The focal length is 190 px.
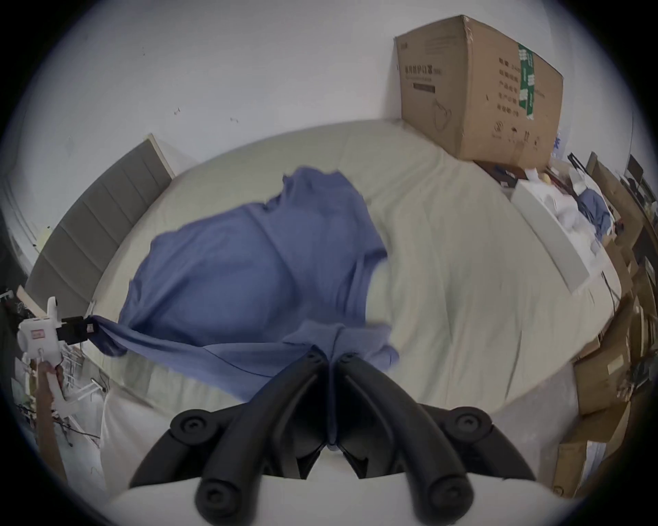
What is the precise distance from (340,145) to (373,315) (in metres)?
0.618

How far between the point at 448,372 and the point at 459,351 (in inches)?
1.18

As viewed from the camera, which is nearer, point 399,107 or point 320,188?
point 320,188

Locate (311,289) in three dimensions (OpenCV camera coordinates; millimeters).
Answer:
(-25, 36, 268)

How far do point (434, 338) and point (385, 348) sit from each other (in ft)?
0.213

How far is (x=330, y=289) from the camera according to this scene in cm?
26.5

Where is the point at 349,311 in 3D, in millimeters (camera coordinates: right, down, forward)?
(27, 61, 243)

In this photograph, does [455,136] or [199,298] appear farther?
[455,136]

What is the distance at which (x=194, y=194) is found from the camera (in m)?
0.613

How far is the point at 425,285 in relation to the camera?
0.830 feet

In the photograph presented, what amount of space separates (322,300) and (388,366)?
11.9 centimetres

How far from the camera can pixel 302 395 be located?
0.064 meters

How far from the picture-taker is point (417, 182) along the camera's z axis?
1.337 feet

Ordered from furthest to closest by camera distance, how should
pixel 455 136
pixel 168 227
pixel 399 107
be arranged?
pixel 399 107, pixel 168 227, pixel 455 136

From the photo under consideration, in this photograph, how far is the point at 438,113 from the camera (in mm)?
499

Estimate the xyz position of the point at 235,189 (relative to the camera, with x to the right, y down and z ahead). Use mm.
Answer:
(-289, -228, 532)

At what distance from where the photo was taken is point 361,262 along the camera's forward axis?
0.284 m

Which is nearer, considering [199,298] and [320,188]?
[199,298]

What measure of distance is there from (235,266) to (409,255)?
0.294 meters

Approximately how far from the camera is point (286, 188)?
42.6 centimetres

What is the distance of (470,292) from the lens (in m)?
0.233

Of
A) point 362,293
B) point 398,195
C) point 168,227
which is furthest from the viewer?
point 168,227

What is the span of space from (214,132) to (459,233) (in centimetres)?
128.0
